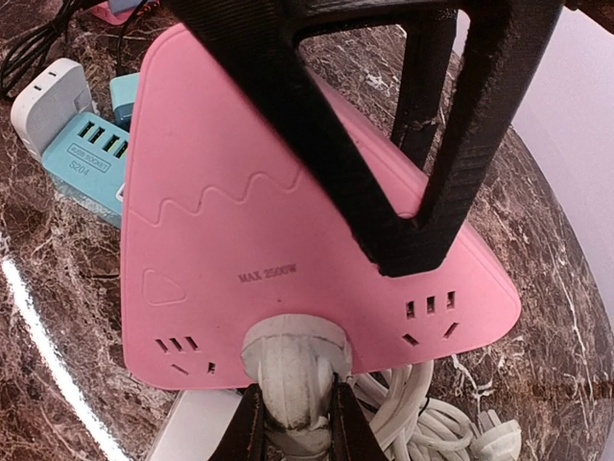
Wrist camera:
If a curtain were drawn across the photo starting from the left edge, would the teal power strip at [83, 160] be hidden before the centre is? yes
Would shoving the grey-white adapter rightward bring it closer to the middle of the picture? yes
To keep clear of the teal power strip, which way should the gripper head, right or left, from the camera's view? right
